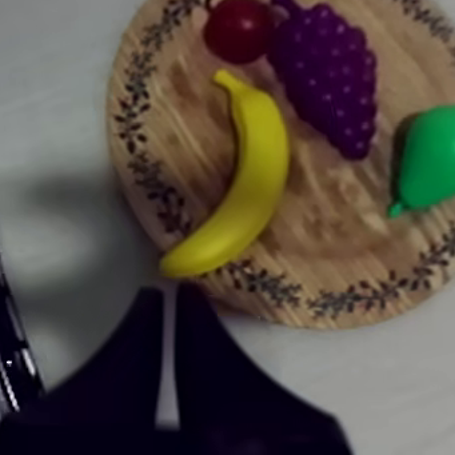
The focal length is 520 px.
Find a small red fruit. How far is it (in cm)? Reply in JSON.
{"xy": [238, 27], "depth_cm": 33.3}
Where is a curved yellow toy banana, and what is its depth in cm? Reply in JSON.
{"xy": [250, 174], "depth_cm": 31.4}
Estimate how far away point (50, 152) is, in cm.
34.4
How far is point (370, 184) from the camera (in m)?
0.354
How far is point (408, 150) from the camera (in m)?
0.329
